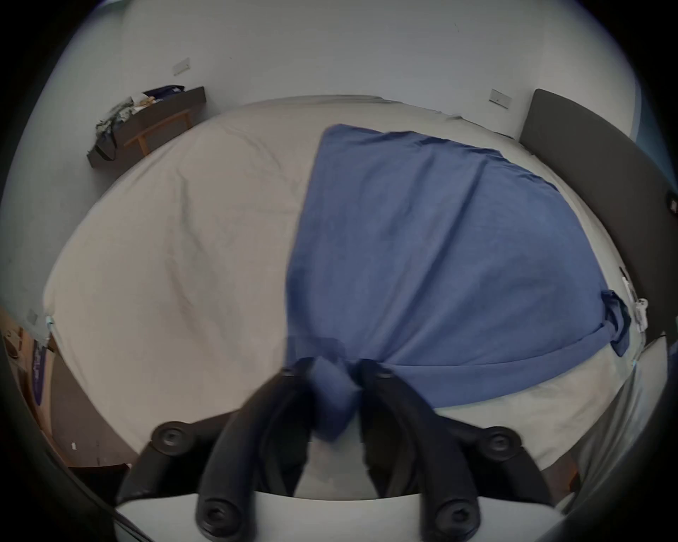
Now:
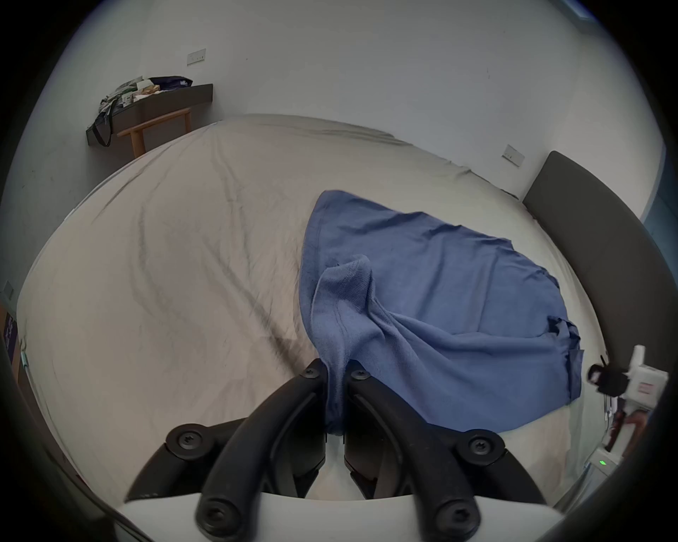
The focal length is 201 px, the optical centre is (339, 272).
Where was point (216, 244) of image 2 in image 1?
[250, 162]
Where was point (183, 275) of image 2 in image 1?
[226, 180]
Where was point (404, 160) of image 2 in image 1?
[394, 111]
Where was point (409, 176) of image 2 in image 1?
[400, 119]
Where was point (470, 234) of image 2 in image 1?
[459, 145]
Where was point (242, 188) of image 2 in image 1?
[261, 137]
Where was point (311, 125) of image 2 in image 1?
[305, 100]
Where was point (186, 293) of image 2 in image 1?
[230, 186]
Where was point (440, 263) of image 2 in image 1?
[432, 156]
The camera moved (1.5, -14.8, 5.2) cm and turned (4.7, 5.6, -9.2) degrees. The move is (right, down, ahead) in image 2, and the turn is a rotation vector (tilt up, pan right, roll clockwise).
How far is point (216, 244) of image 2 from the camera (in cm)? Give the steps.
Same point in image 1: (250, 162)
Lens distortion: too large to triangulate
Depth by eye ~ 23.0 cm
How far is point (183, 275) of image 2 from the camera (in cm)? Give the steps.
Same point in image 1: (226, 180)
Lens distortion: too large to triangulate
Depth by eye ~ 19.1 cm
